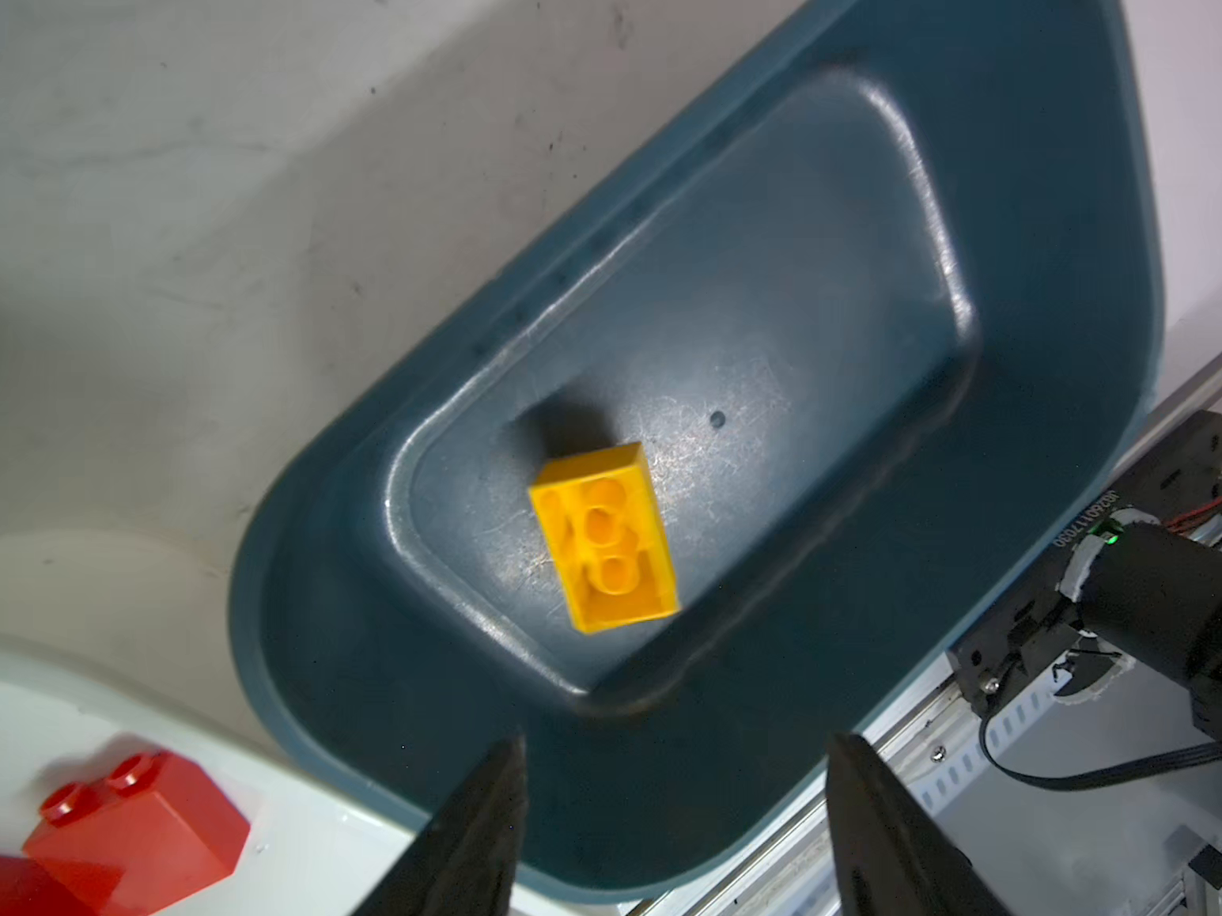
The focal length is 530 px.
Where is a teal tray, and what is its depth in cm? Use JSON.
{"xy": [1084, 242], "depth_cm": 16.5}
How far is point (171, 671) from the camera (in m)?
0.11
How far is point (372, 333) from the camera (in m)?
0.15
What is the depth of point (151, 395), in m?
0.14
